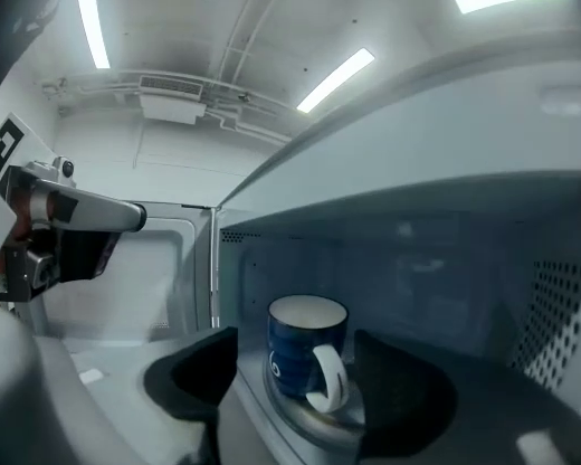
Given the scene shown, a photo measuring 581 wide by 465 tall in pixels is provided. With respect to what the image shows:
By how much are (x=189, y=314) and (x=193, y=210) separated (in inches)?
6.24

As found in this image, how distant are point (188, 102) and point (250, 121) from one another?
3.841 feet

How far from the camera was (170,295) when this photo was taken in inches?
8.31

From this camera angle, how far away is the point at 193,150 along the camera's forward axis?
8.766ft

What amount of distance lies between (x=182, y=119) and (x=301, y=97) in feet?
7.25

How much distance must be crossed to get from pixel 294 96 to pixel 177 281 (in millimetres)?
3830

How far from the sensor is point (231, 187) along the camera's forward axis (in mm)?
3021

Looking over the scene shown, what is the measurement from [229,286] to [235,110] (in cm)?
320.9

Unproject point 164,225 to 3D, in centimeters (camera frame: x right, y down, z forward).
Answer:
(-17.4, -1.3, 20.4)

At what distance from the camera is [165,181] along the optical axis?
2451mm

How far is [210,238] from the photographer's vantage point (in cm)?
23.7

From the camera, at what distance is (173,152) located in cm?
249.9

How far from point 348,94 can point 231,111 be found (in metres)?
2.19

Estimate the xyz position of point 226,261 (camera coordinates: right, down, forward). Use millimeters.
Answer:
(-96, 42, 240)

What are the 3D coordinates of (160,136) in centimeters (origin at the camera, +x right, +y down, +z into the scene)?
(-227.6, -172.7, 236.2)

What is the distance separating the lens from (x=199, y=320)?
0.22m

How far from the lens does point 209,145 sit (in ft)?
9.22

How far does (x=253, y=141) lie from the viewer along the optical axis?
323.4 centimetres
